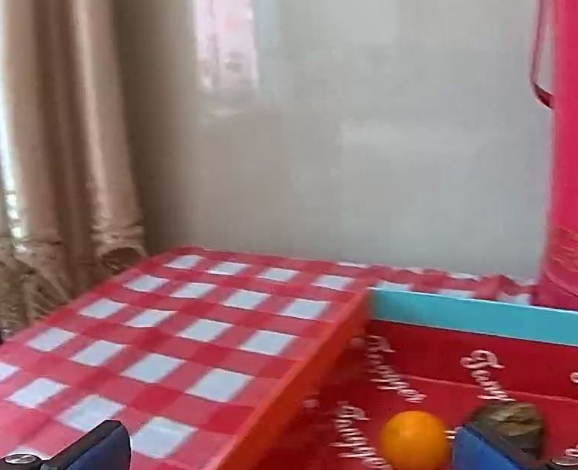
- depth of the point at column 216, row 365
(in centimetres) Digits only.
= 37.3
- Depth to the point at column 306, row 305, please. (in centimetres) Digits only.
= 46.1
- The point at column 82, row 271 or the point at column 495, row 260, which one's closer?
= point at column 495, row 260
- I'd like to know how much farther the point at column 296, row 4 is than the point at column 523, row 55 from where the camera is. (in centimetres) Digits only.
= 8.1
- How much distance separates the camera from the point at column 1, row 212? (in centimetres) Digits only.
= 58.9
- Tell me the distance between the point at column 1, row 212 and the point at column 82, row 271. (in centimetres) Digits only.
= 12.0
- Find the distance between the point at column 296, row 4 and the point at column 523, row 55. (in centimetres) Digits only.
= 22.9
